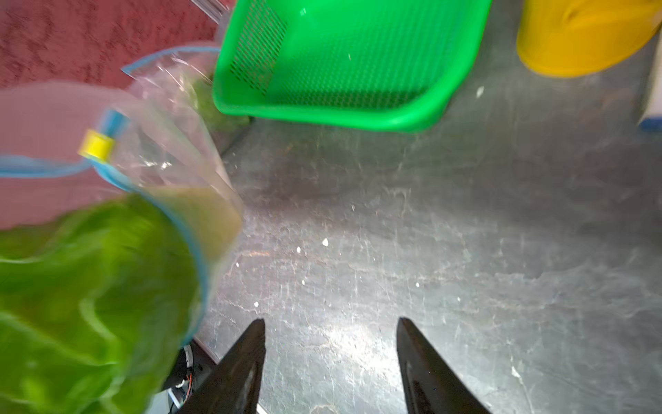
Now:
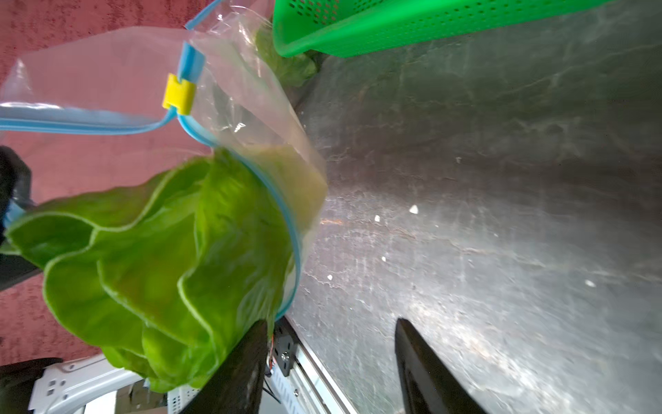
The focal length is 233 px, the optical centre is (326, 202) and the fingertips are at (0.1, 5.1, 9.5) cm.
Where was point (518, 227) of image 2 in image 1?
[385, 253]
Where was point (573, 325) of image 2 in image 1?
[411, 311]
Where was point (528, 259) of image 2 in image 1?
[390, 273]
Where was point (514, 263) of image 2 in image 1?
[384, 276]
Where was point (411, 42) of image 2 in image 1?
[323, 123]
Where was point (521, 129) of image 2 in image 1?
[385, 192]
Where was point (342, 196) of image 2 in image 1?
[270, 231]
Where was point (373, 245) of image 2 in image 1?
[295, 271]
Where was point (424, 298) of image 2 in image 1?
[332, 309]
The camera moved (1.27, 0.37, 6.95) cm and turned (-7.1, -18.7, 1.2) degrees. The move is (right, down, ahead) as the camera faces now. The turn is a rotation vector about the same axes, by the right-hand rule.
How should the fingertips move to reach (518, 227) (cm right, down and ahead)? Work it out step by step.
Same point in image 1: (385, 253)
Lens distortion: small
Without the rotation = (385, 253) rotated by (7.1, 18.7, -1.2) degrees = (475, 226)
Disparity in x = 475 - 518 = -43 px
Pixels from centre = 475 - 326 = 149 px
Depth = (focal length * move right - pixels from centre * move ahead) / disparity = (233 * 1.27 - 149 * 6.95) / (-43) = (295.91 - 1035.55) / (-43) = -739.64 / (-43) = 17.2 cm
Right of the camera ~ 14.2 cm
Down from the camera ~ 1.7 cm
From the fingertips = (right, down, depth) - fingertips = (14.2, 1.7, 17.2) - (0.1, 5.1, 9.5) = (14.1, -3.4, 7.7) cm
Between the fingers? no
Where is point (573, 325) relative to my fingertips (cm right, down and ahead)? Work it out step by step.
Same point in image 1: (411, 311)
Lens distortion: small
Without the rotation = (411, 311) rotated by (7.1, 18.7, -1.2) degrees = (507, 292)
Disparity in x = 507 - 573 = -66 px
Pixels from centre = 507 - 326 = 181 px
Depth = (focal length * move right - pixels from centre * move ahead) / disparity = (233 * 1.27 - 181 * 6.95) / (-66) = (295.91 - 1257.95) / (-66) = -962.04 / (-66) = 14.6 cm
Right of the camera ~ 15.6 cm
Down from the camera ~ 7.2 cm
From the fingertips = (right, down, depth) - fingertips = (15.6, 7.2, 14.6) - (0.1, 5.1, 9.5) = (15.5, 2.1, 5.1) cm
Between the fingers? no
